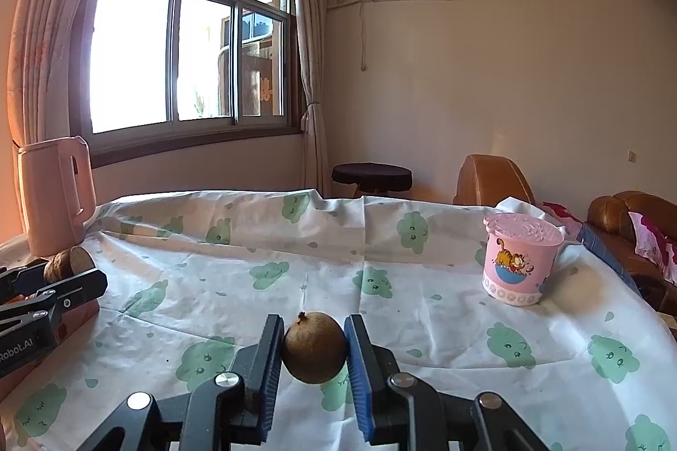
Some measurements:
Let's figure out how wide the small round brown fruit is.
2.6 centimeters.

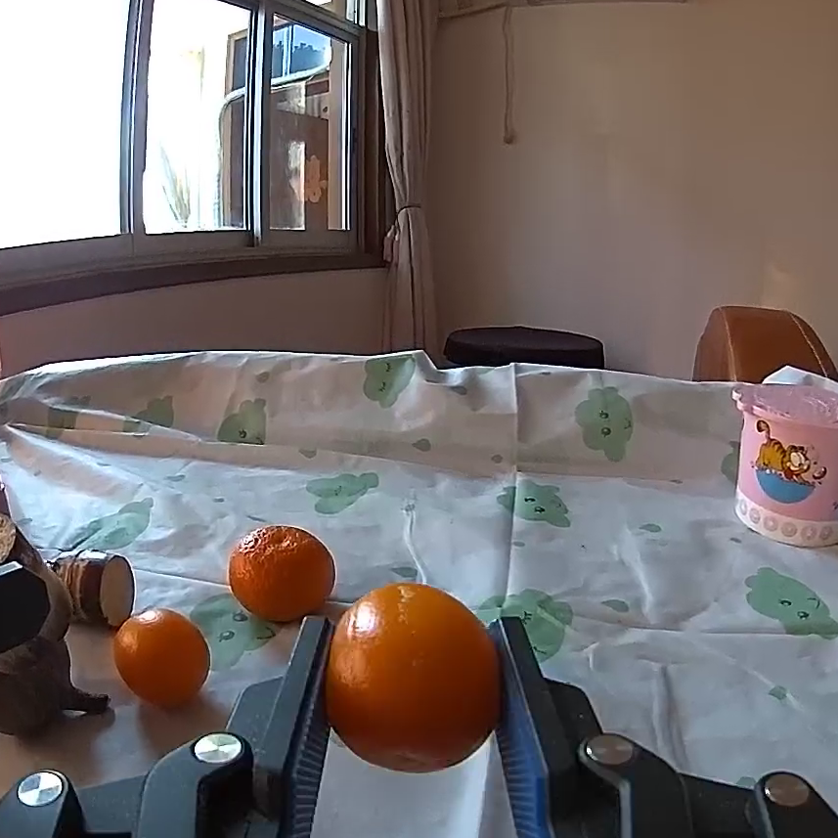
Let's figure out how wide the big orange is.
3.1 centimeters.

